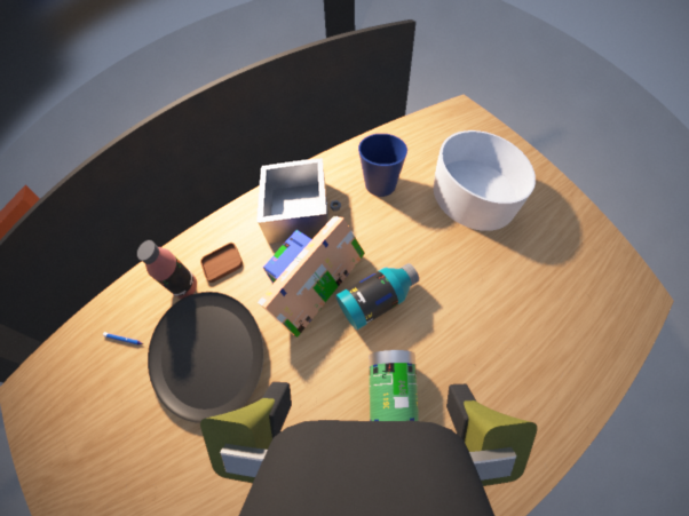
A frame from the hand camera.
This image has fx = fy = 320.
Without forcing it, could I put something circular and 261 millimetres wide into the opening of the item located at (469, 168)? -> no
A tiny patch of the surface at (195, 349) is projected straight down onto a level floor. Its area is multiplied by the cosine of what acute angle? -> 0 degrees
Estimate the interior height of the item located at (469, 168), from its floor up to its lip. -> 72 millimetres
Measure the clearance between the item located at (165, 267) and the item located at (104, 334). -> 95 millimetres
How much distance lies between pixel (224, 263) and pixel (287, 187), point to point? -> 172 millimetres
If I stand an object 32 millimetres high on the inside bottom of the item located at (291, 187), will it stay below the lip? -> yes
